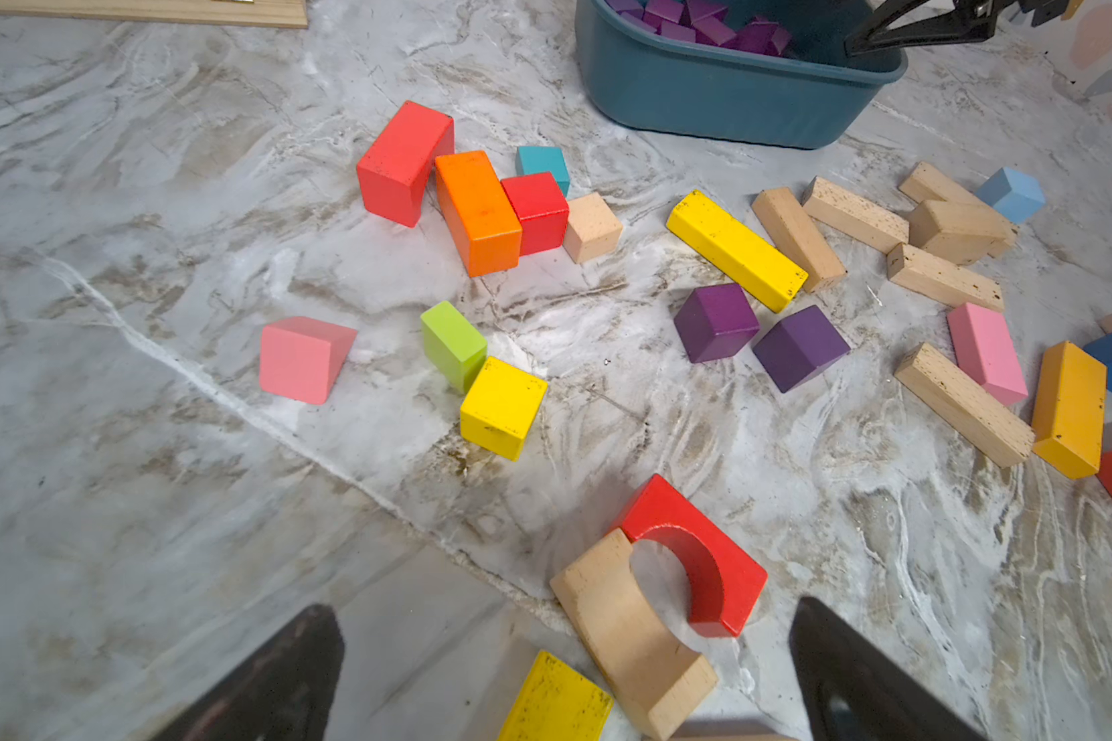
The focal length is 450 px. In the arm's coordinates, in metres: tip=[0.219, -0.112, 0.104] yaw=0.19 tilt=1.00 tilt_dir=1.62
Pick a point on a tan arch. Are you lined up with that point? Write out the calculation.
Tan arch: pixel (626, 640)
Going straight down, the gripper lands at: (515, 633)
Gap right in the image: about 0.042 m
Gap up in the image: about -0.002 m
Image right, in the arm's axes = (cos(yaw), sin(yaw)) = (cos(0.19), sin(0.19)) = (0.982, 0.189)
Image up, in the arm's axes = (-sin(yaw), cos(yaw)) = (-0.189, 0.982)
Move = gap right * image right + gap up * image up = 0.042 * (0.982, 0.189) + (-0.002) * (-0.189, 0.982) = (0.042, 0.006) m
Goal = tip + move = (0.219, -0.112) + (0.042, 0.006) = (0.261, -0.106) m
Distance to move = sqrt(0.042^2 + 0.006^2) = 0.042 m
Lined up (within 0.02 m)? 0.042 >= 0.02, so no
